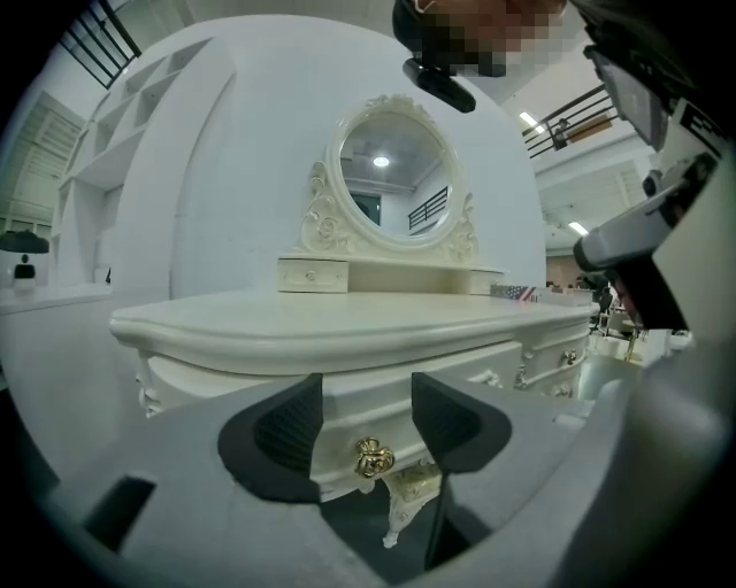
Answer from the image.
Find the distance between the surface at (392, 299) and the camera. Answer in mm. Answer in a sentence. Along the camera's viewing axis, the surface at (392, 299) is 354 millimeters out.
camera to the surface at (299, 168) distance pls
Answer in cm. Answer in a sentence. Along the camera's viewing axis, the surface at (299, 168) is 48.8 centimeters out.
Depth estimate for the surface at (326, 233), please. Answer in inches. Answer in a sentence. The depth of the surface at (326, 233) is 19.4 inches.
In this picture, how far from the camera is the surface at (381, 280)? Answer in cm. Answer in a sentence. Relative to the camera, the surface at (381, 280) sits at a depth of 50.8 centimeters.
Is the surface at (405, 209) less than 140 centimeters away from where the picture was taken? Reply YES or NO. YES
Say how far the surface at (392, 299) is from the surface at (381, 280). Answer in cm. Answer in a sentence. The 3D distance between the surface at (392, 299) and the surface at (381, 280) comes to 16.1 centimeters.
